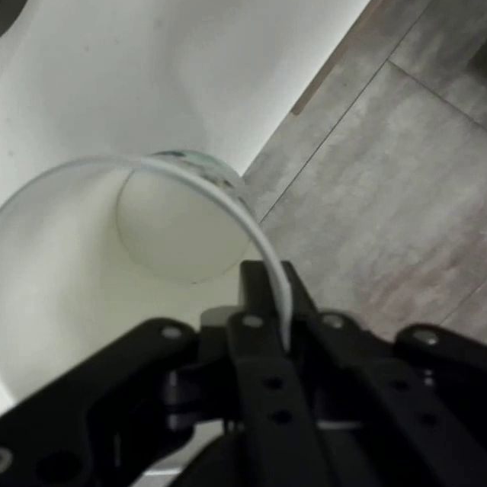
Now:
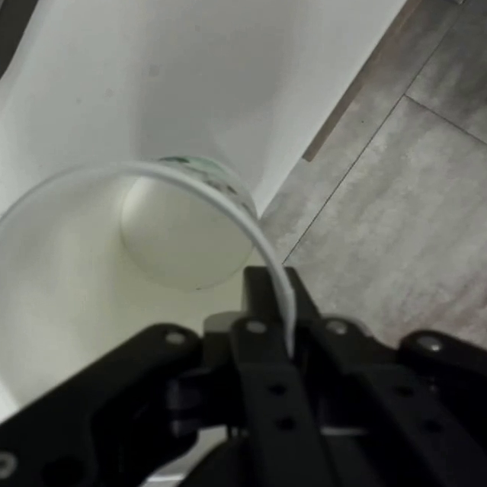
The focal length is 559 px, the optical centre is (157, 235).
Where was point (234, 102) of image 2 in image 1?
[229, 54]
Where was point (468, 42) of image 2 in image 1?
[452, 10]
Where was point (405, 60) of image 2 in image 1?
[390, 26]
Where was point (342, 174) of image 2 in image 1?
[323, 136]
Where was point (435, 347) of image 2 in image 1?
on the gripper
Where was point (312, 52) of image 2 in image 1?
[302, 11]
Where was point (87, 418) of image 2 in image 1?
on the gripper
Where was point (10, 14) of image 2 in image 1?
out of view
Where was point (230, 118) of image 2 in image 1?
[225, 69]
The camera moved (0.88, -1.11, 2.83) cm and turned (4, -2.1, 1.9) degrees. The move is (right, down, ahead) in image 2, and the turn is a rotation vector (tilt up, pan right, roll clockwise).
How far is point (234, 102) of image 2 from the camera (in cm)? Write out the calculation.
Same point in image 1: (229, 54)
Lens distortion: small
With the camera's turn undone = (229, 54) rotated by (-4, 2.1, -1.9) degrees = (243, 93)
Parallax in x = 243 - 234 = 9 px, too small to triangulate
Depth by eye ≈ 25.2 cm
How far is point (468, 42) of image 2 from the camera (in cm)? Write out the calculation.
Same point in image 1: (452, 10)
Lens distortion: small
With the camera's turn undone = (452, 10) rotated by (-4, 2.1, -1.9) degrees = (464, 40)
Parallax in x = 464 - 468 = -4 px, too small to triangulate
Depth by eye ≈ 97.5 cm
